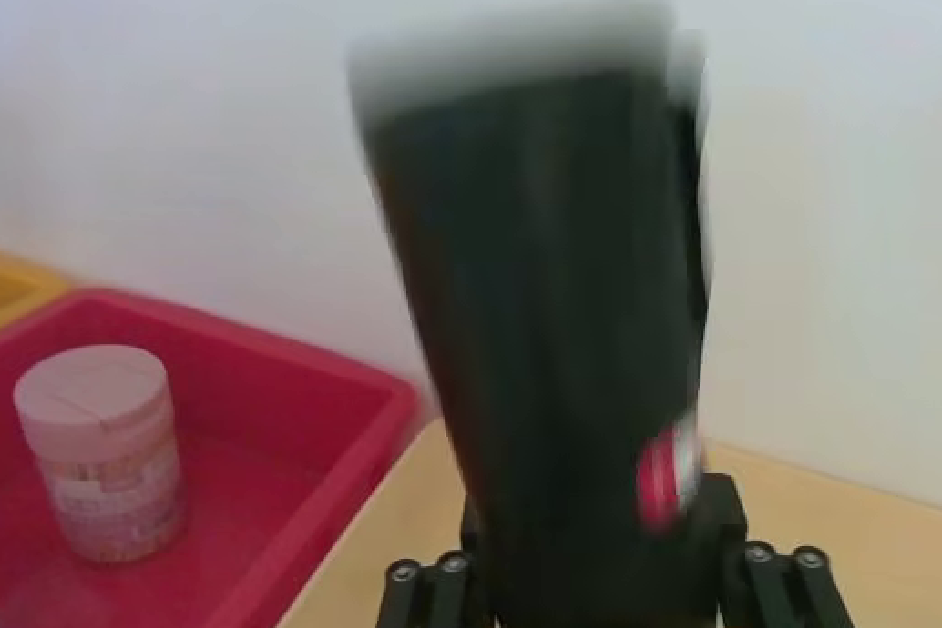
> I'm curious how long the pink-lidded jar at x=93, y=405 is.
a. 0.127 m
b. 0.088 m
b
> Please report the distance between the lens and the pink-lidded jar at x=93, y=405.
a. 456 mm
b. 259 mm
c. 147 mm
b
